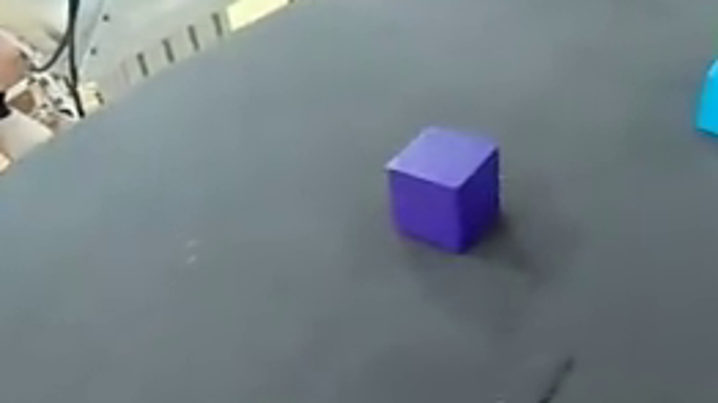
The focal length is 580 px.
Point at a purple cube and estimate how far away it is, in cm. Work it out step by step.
Location: (442, 179)
Opposite edges: (442, 130), (442, 248)
Size in pixels = 248 - 130 = 118 px
Actual size ≈ 4.2 cm
Distance = focal length · actual size / size in pixels = 580 · 4.2 / 118 = 20.6 cm
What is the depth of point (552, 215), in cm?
21.8
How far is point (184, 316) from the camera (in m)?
0.193
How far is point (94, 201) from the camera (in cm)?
25.3
